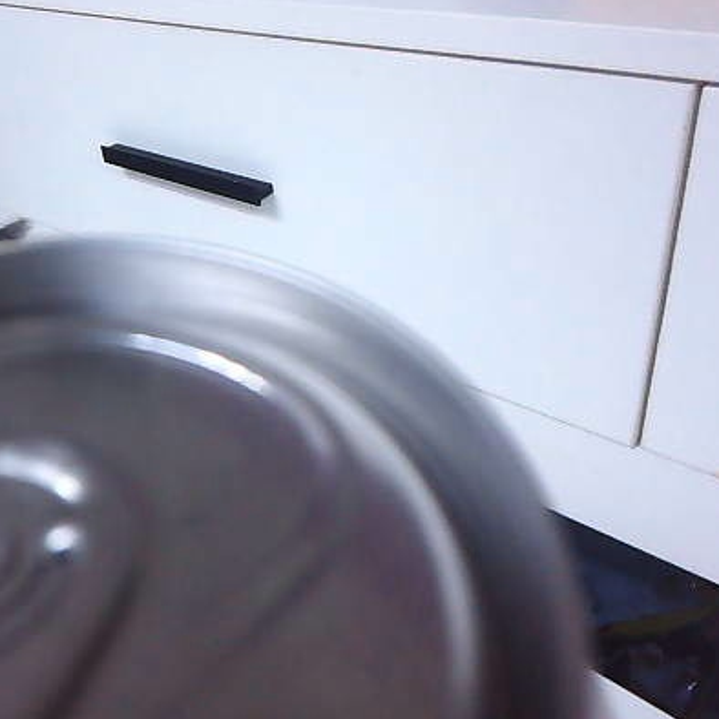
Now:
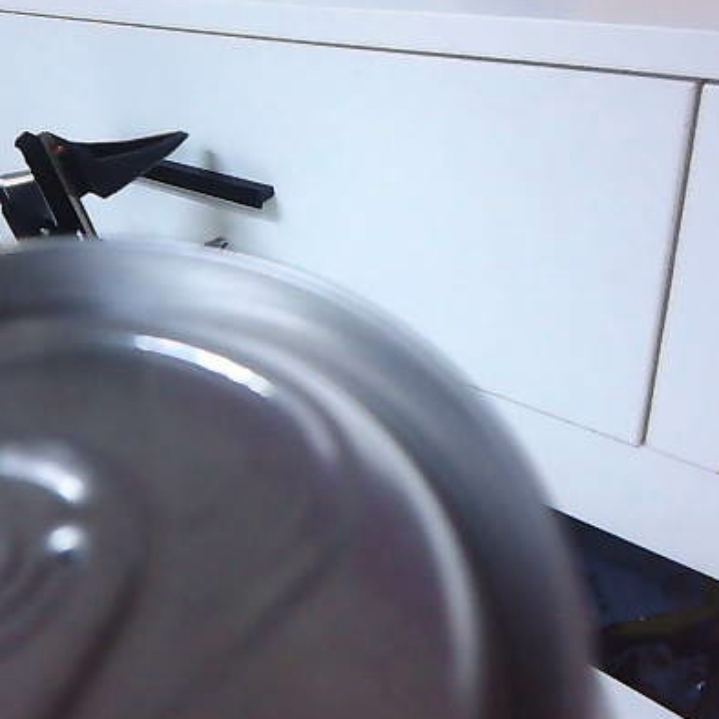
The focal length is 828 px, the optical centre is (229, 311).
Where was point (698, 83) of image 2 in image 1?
[697, 85]
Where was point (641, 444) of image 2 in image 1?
[636, 445]
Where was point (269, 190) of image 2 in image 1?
[267, 188]
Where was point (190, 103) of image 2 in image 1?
[189, 100]
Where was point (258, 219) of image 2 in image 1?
[256, 217]
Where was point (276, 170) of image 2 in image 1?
[275, 168]
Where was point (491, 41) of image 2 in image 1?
[492, 41]
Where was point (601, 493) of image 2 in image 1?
[595, 494]
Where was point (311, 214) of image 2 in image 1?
[309, 212]
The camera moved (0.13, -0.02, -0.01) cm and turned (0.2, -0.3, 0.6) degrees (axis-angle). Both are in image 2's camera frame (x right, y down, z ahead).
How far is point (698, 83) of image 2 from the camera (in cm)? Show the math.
Match in image 1: (697, 85)
Lens distortion: small
Without the rotation = (697, 85) rotated by (-0.2, 0.3, -0.6) degrees = (700, 83)
Parallax in x = 700 - 698 = 2 px, too small to triangulate
Estimated depth ~ 31.9 cm
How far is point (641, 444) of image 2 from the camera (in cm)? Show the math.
Match in image 1: (636, 445)
Lens distortion: small
Without the rotation = (636, 445) rotated by (-0.2, 0.3, -0.6) degrees = (643, 444)
Parallax in x = 643 - 641 = 2 px, too small to triangulate
Estimated depth ~ 42.3 cm
